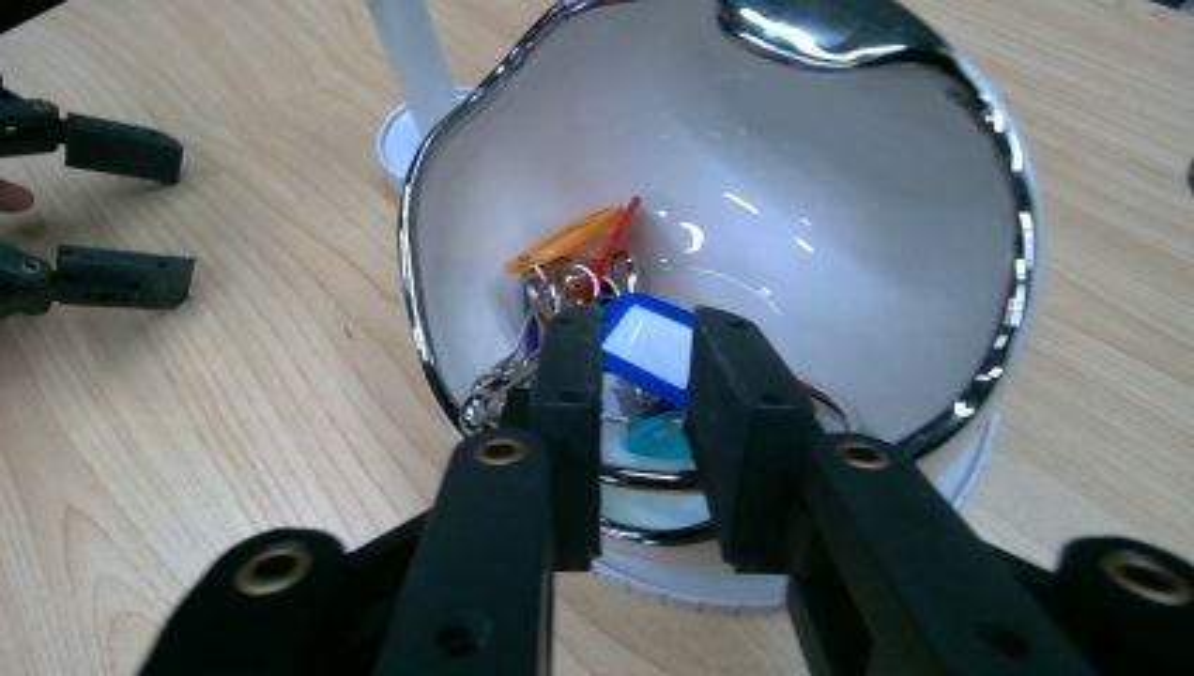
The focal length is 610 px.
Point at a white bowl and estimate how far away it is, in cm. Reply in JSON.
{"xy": [806, 133], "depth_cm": 15.5}
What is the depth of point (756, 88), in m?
0.155
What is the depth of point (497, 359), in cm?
15.2
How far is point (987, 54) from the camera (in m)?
0.266
